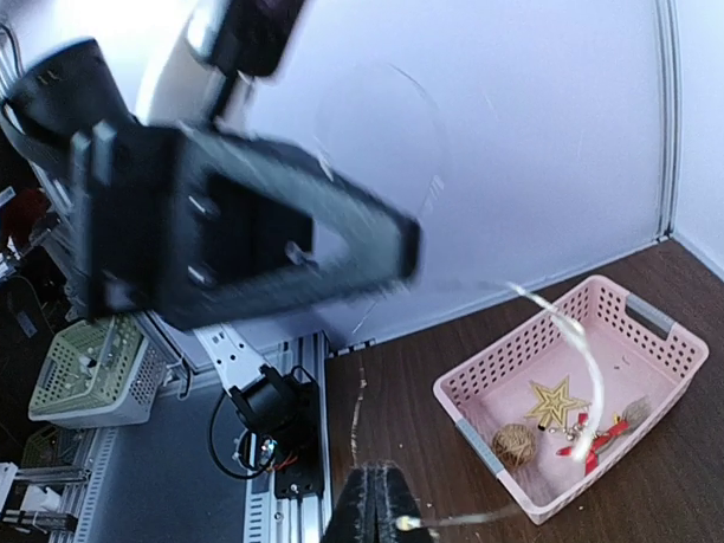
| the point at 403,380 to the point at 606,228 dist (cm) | 47.2 |
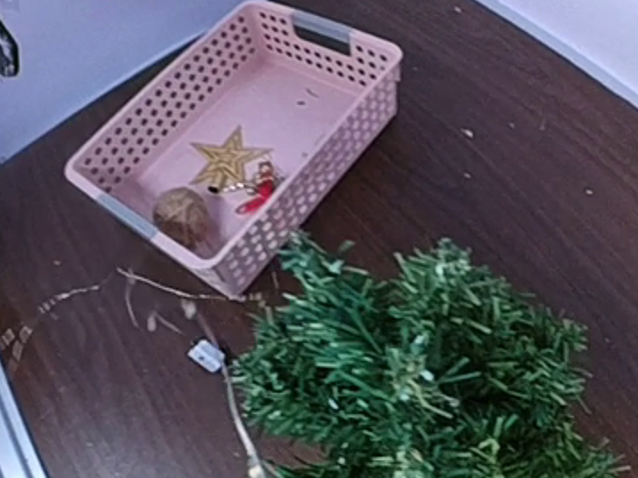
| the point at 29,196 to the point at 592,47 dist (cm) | 69.1 |
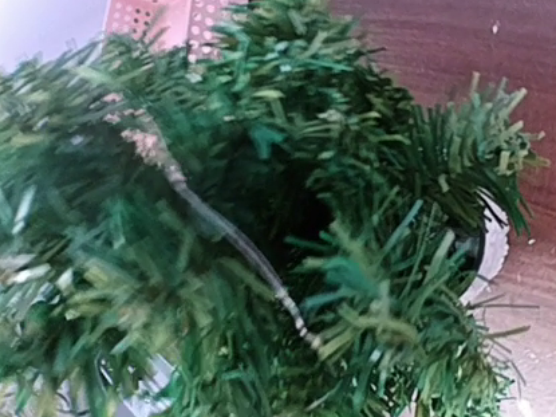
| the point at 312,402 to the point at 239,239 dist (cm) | 4.7 |
